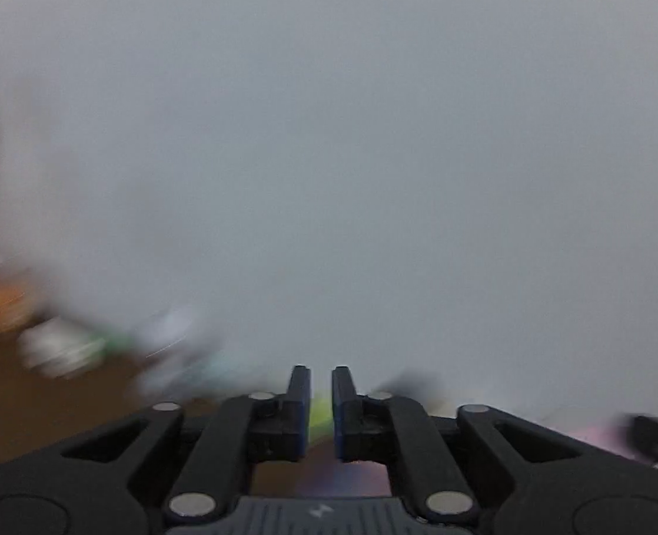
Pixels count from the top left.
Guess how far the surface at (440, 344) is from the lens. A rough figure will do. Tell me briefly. Somewhere near 67 cm.
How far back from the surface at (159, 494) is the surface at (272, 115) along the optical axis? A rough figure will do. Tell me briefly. Looks like 51 cm.
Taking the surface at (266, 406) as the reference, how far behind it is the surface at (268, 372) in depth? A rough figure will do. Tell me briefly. 61 cm farther.
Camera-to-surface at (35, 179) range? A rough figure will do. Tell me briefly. Around 58 cm.
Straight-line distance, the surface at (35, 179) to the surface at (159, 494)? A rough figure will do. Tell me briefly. I get 70 cm.
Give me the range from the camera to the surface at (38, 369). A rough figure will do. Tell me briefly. Roughly 53 cm from the viewpoint.
